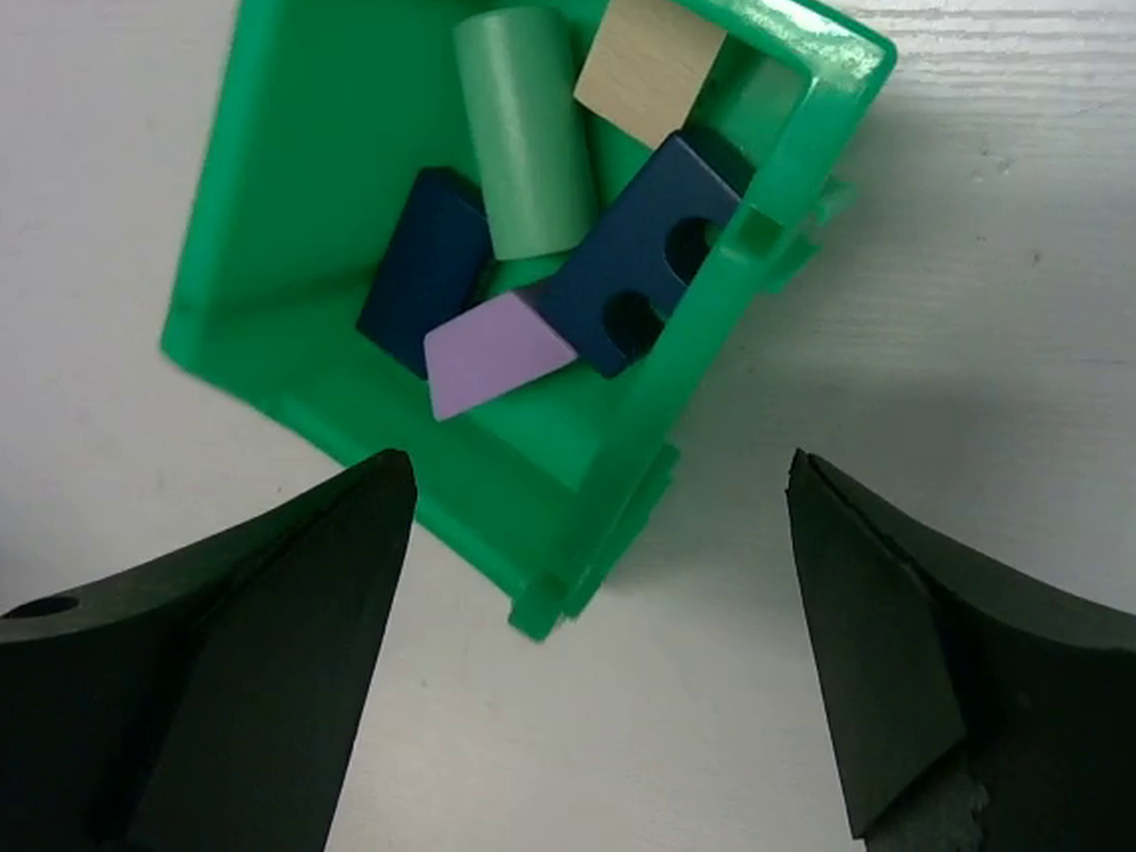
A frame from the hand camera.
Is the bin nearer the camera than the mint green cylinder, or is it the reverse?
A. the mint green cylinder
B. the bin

A

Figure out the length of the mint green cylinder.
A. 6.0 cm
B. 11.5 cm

A

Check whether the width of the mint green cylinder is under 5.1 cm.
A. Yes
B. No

A

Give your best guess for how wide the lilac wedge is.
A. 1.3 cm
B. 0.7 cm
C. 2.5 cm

C

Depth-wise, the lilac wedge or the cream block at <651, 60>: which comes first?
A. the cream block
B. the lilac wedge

A

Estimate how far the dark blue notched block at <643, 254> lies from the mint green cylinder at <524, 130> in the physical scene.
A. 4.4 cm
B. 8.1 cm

A

